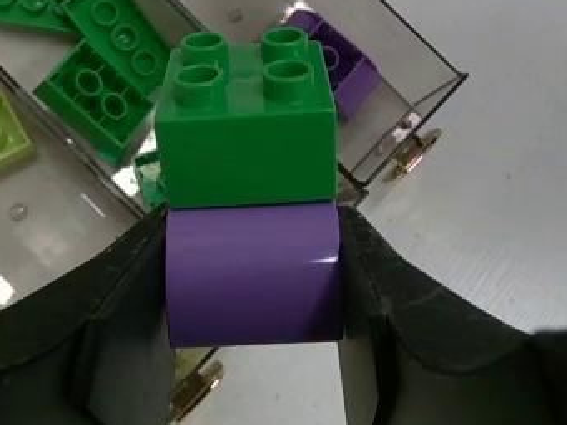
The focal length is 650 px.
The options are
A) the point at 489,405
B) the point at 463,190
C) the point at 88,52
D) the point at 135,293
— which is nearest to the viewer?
the point at 489,405

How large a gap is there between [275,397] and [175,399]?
0.066 meters

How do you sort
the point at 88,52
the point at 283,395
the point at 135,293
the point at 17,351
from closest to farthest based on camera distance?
the point at 17,351 < the point at 135,293 < the point at 88,52 < the point at 283,395

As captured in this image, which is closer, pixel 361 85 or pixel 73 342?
pixel 73 342

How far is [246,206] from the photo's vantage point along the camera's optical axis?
124 mm

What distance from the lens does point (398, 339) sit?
7.6 cm

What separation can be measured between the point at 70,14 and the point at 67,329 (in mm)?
273

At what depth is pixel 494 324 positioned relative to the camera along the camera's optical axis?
81 mm

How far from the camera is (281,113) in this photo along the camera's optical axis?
0.113 m

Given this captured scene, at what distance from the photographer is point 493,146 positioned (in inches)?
15.06

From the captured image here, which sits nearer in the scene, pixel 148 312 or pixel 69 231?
pixel 148 312

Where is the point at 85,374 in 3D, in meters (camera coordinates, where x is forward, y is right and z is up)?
(0.075, -0.022, -0.018)

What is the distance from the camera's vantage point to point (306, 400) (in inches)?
13.71

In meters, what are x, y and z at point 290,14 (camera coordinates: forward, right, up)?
(0.366, 0.004, 0.114)

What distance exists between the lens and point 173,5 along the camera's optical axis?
0.296 meters

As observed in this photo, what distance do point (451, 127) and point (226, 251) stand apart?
28.9cm

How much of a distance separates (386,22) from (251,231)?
291 millimetres

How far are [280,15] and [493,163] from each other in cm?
15.2

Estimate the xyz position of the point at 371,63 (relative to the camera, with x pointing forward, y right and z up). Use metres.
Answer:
(0.350, 0.048, 0.081)

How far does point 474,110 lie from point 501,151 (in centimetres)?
2.9

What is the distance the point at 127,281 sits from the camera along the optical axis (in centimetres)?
9.9

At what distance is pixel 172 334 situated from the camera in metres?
0.120

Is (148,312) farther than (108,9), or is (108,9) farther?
(108,9)
